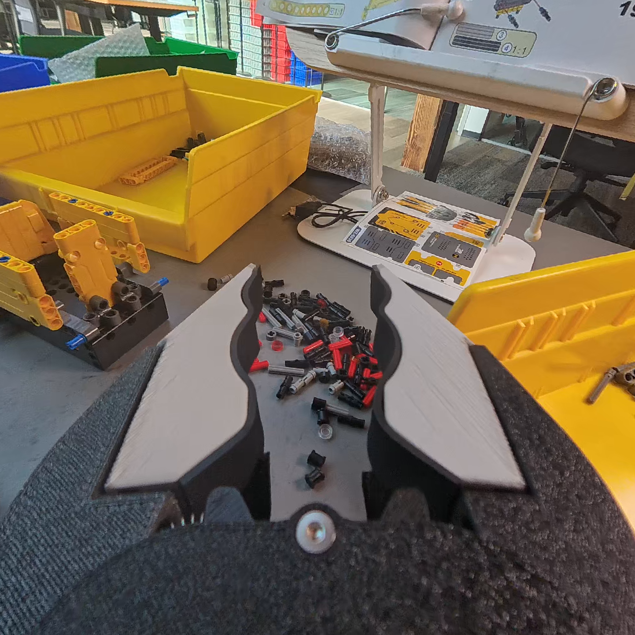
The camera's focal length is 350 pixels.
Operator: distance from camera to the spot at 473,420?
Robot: 7.4 centimetres
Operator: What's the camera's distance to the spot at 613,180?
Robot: 174.3 centimetres
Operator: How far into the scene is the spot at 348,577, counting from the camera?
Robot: 4.9 centimetres
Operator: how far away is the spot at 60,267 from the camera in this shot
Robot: 25.4 centimetres
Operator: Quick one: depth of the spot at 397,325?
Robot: 10.0 centimetres
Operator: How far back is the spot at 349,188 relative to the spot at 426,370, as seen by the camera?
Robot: 38.8 centimetres
